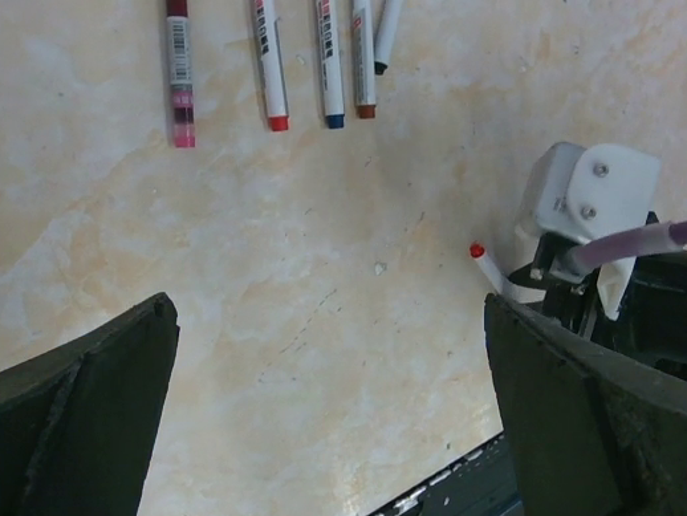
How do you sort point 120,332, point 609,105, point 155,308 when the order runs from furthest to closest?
point 609,105 > point 155,308 > point 120,332

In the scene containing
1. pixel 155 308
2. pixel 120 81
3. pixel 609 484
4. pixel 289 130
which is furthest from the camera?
pixel 289 130

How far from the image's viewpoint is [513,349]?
126mm

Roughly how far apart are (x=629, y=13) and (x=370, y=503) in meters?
0.411

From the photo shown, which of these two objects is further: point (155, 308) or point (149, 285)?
point (149, 285)

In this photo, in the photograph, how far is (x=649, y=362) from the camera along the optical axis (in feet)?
0.892

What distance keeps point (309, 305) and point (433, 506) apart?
0.627 ft

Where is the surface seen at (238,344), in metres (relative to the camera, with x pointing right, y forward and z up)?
(-0.057, 0.282, -0.047)

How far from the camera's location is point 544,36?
35.7 centimetres

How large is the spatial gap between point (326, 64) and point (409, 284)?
0.475 feet

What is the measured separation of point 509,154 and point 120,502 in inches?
12.73

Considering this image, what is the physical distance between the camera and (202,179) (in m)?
0.256

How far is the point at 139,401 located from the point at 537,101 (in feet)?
1.111

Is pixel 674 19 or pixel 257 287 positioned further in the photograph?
pixel 674 19

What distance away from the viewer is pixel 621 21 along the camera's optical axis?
395 millimetres

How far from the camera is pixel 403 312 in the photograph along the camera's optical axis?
33.6 centimetres

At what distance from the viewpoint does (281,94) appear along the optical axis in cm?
25.8

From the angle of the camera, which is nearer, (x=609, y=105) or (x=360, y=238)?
(x=360, y=238)

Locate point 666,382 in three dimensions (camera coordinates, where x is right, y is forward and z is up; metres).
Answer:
(0.053, 0.087, -0.021)

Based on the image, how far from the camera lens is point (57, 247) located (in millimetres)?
228

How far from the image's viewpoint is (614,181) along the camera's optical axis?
0.692 feet

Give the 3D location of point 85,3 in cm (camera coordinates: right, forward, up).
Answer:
(-11.2, 21.6, 11.0)

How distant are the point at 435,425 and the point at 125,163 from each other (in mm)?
267
